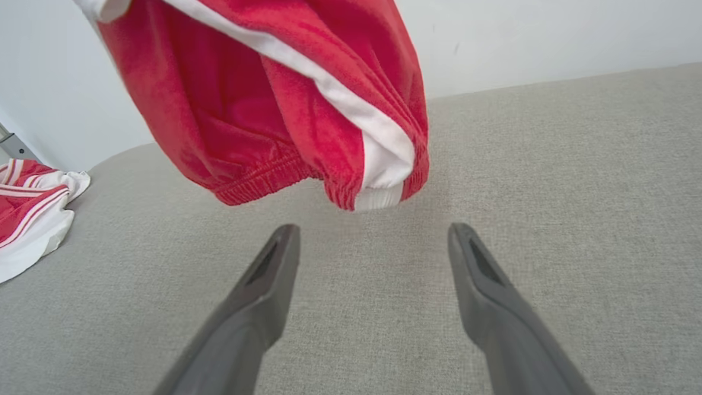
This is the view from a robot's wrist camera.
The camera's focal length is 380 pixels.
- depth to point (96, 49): 0.748m
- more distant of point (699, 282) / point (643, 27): point (643, 27)
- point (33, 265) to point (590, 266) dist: 0.544m
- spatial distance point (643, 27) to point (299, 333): 0.586m
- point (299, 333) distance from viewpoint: 0.253m
